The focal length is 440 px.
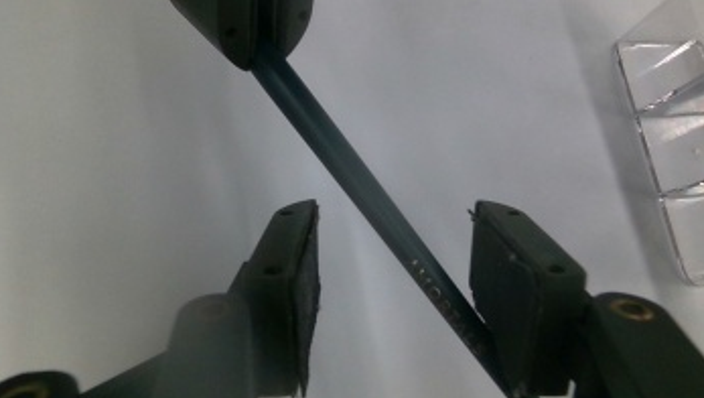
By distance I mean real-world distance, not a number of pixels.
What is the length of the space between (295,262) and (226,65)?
0.136 m

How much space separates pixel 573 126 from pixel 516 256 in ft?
0.507

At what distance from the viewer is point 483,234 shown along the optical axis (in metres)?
0.094

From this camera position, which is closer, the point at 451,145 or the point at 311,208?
the point at 311,208

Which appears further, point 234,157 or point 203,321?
point 234,157

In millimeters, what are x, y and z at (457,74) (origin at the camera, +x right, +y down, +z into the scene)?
(49, -58, 204)

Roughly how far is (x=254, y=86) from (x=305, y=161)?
1.53 inches

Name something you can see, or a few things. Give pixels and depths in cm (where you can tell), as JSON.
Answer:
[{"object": "clear plastic divided holder", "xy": [700, 157]}, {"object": "pencil", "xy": [366, 195], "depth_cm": 8.4}]

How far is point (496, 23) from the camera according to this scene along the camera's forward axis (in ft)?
0.706

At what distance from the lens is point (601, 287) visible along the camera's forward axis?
0.612 ft

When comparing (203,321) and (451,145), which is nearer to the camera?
(203,321)

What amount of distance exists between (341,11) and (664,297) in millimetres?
193

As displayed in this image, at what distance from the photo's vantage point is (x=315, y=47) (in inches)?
7.71

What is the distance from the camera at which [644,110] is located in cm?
20.7

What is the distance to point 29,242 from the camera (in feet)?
0.515

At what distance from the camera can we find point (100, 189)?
0.542 feet

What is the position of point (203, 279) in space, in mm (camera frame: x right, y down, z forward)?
(-54, 30, 162)

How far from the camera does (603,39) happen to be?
0.224m
